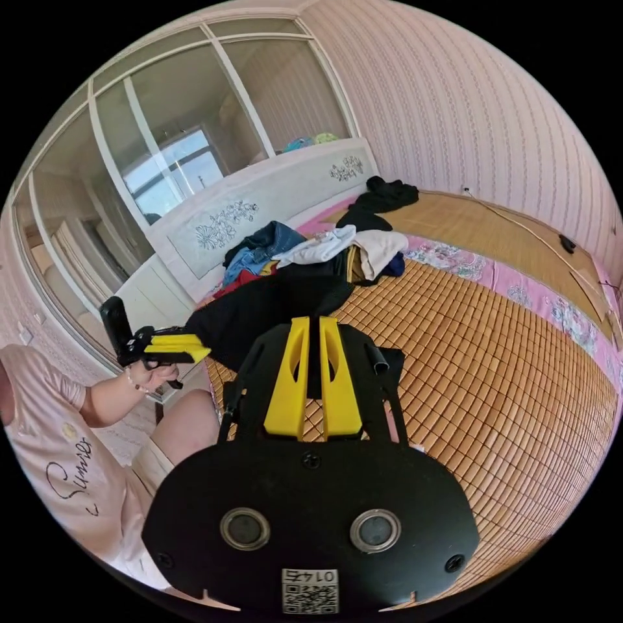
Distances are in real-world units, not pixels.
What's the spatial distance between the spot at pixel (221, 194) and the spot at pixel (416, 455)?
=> It's about 48.9 inches.
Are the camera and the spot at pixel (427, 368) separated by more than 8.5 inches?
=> yes
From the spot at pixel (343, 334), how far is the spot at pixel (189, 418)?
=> They're about 21.7 inches apart.
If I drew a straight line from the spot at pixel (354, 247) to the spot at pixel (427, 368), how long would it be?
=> ~17.9 inches
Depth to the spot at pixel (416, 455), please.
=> Depth: 1.7 inches.
